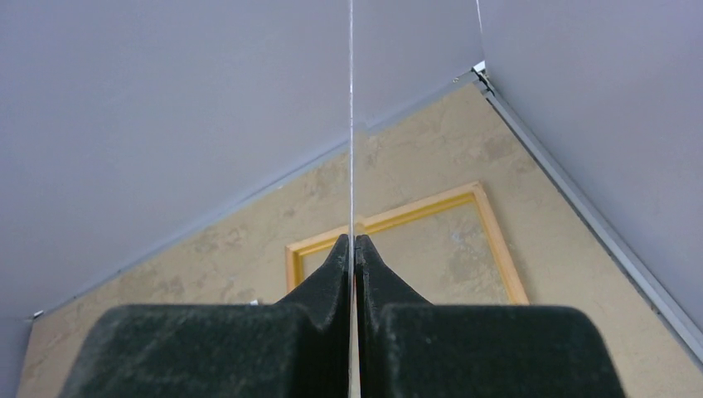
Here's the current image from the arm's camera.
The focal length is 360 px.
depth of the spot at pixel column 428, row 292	505 millimetres
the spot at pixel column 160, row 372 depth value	30 millimetres
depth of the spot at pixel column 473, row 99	620 millimetres
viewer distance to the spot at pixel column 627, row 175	387 millimetres
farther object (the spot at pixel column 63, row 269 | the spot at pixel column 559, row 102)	The spot at pixel column 63, row 269
